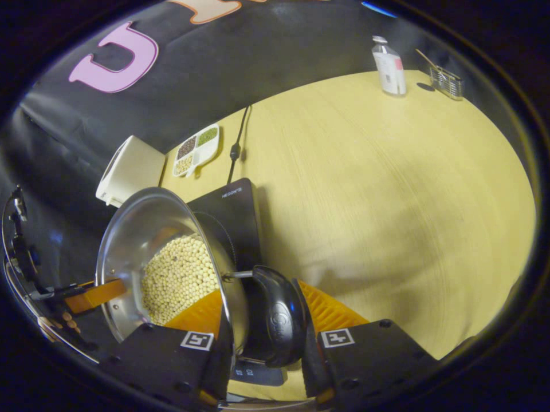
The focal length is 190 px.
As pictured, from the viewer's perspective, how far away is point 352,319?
0.077m

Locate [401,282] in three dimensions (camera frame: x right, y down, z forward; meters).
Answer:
(0.156, 0.104, 0.165)

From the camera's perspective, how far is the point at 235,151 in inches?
13.19

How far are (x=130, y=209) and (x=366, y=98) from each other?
0.508 meters

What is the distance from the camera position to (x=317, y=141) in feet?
1.028

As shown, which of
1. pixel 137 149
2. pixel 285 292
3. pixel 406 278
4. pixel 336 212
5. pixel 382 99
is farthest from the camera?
pixel 137 149

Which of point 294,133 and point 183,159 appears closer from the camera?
point 294,133

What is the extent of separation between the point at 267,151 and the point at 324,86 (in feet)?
0.988

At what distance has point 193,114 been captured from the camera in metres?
0.446

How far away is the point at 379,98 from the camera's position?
30.4 centimetres

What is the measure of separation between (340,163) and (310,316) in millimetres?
254

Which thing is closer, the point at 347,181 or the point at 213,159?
the point at 347,181

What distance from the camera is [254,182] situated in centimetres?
32.0

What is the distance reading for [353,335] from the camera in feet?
0.186

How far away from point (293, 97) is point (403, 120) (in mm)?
290

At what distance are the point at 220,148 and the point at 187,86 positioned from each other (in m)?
0.241

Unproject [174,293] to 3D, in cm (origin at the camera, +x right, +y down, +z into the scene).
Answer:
(-12.5, 12.5, 18.1)

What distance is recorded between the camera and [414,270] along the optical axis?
164mm

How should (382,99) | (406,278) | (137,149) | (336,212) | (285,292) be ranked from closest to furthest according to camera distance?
(285,292)
(406,278)
(336,212)
(382,99)
(137,149)

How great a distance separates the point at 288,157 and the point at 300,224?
0.475 ft

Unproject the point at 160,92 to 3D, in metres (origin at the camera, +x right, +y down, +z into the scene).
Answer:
(-0.308, -0.363, 0.339)

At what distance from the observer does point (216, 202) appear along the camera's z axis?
10.04 inches
